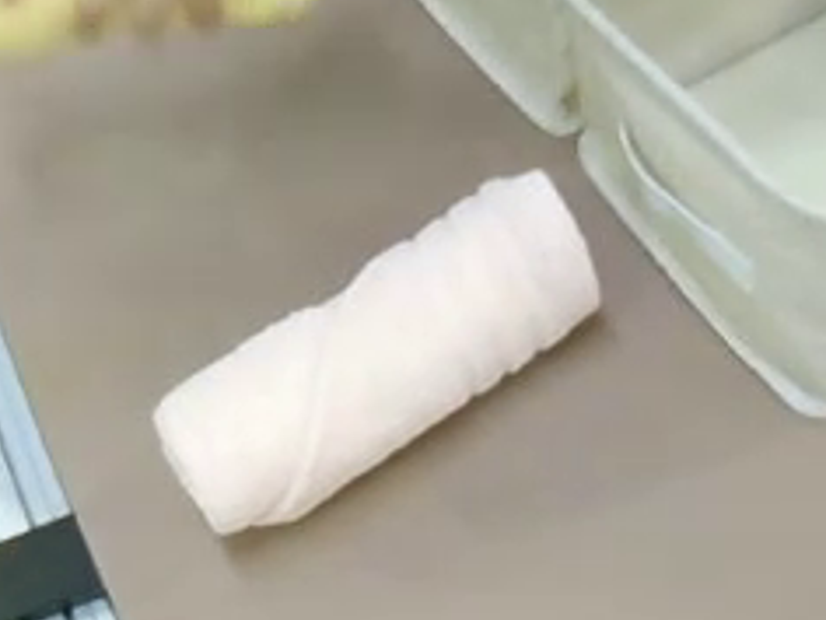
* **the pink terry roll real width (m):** 0.075
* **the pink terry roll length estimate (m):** 0.212
